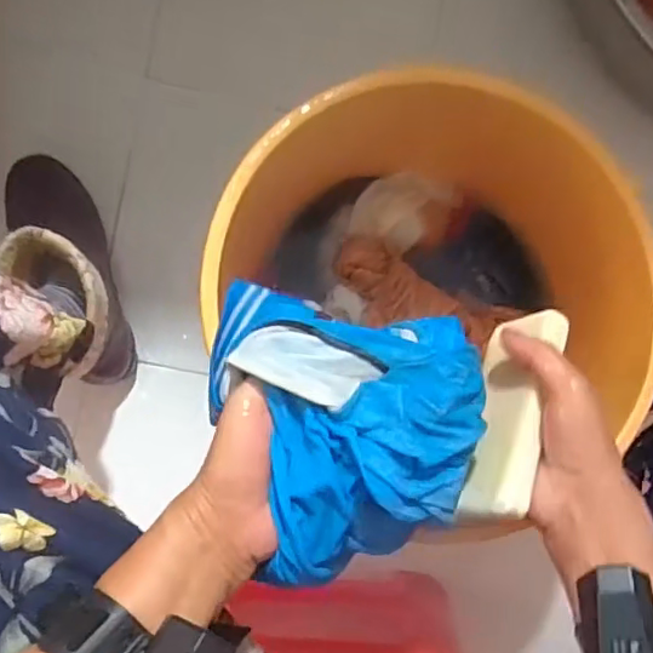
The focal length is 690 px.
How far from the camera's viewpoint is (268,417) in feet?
1.192

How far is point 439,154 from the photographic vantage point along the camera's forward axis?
0.602 meters

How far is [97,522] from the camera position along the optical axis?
0.380 metres

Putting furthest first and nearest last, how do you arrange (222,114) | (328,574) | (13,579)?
(222,114), (328,574), (13,579)

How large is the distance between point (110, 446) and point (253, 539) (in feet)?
1.402

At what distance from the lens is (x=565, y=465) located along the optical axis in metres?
0.372

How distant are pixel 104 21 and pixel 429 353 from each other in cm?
57.6

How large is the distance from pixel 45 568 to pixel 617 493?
30.5 cm

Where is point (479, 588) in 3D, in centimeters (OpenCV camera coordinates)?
(18.1, 31.2, 77.4)

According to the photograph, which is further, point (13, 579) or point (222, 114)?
point (222, 114)

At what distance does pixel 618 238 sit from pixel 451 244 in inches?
6.14

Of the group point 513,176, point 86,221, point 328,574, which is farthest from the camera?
point 86,221

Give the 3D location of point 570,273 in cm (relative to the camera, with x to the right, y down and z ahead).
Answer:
(19.4, -3.7, 55.9)

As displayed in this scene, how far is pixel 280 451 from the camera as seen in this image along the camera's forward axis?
0.360 m

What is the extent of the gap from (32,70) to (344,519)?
59.3 centimetres

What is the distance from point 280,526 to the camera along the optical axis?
354 millimetres

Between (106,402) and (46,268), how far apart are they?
0.503ft

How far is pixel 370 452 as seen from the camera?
1.155 ft

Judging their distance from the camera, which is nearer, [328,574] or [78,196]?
[328,574]

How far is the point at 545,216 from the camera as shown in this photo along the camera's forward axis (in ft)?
1.849

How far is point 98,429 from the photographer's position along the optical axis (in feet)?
2.391

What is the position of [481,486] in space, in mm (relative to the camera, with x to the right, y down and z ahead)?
(92, 96, 395)

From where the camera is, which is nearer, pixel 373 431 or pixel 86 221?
pixel 373 431
